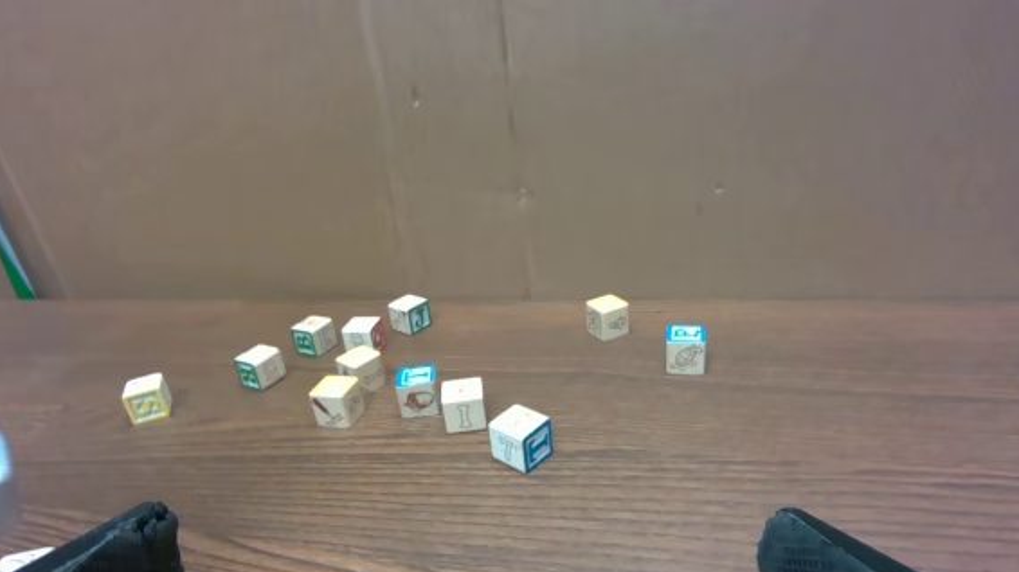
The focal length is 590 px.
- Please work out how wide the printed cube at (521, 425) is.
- 4.6 centimetres
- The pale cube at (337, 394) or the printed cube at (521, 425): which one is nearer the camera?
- the printed cube
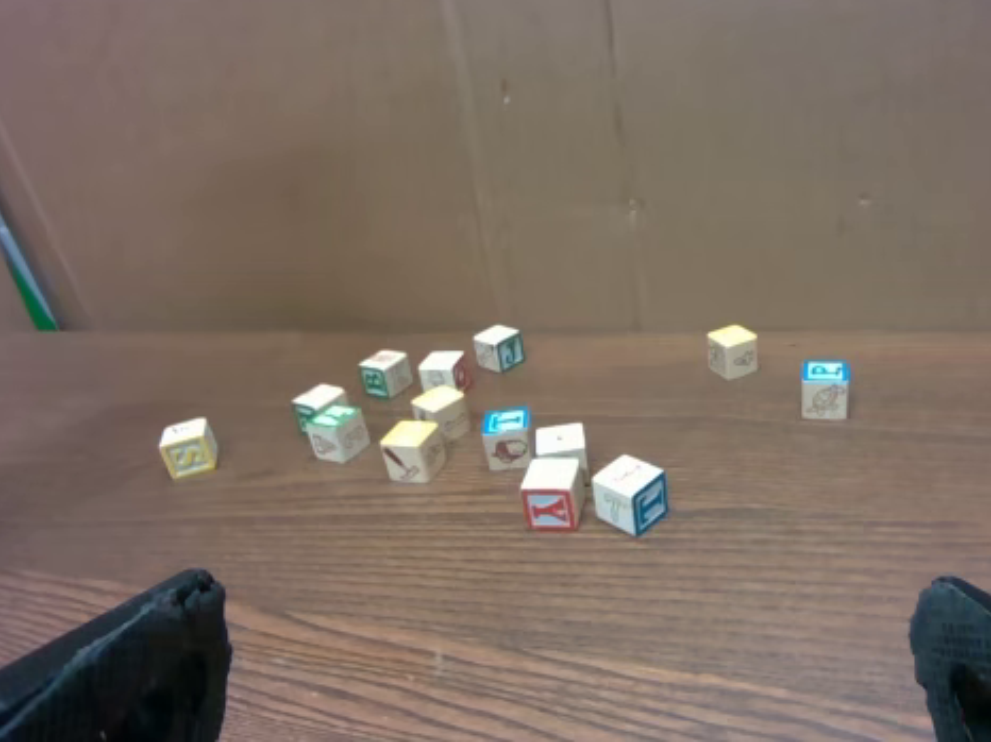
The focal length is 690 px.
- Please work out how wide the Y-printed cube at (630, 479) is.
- 4.1 centimetres
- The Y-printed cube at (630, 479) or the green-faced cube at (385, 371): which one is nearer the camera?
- the Y-printed cube
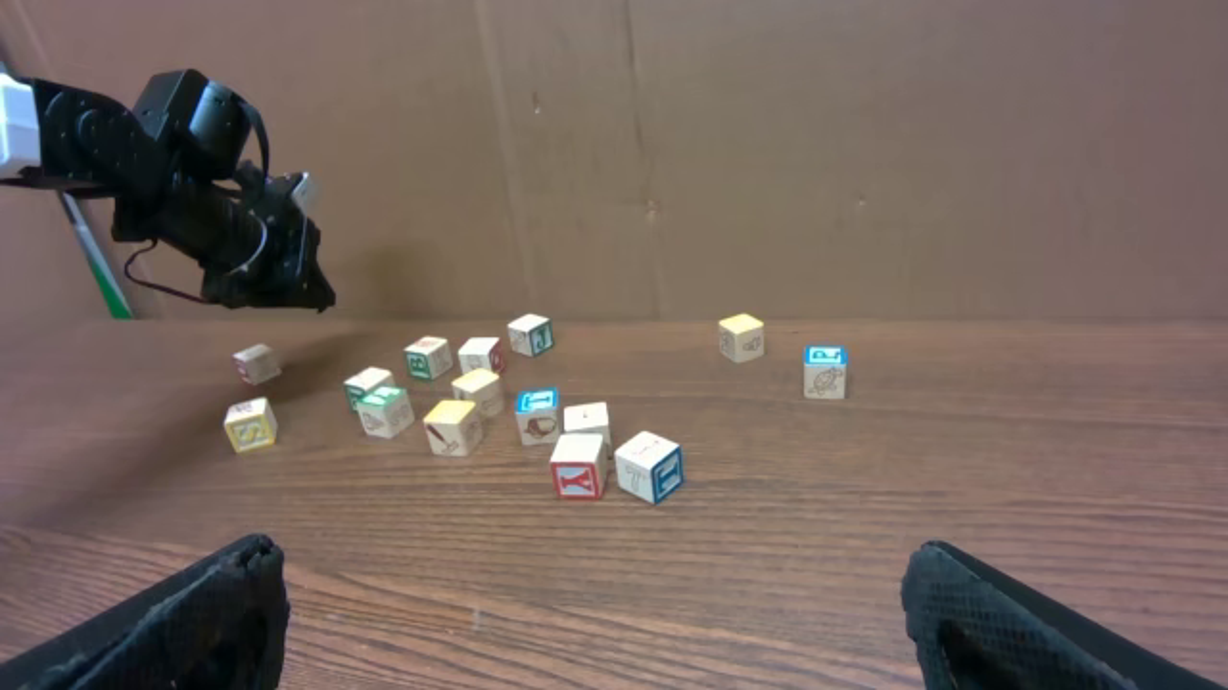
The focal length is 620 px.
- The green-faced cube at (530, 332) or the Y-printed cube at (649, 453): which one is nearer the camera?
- the Y-printed cube
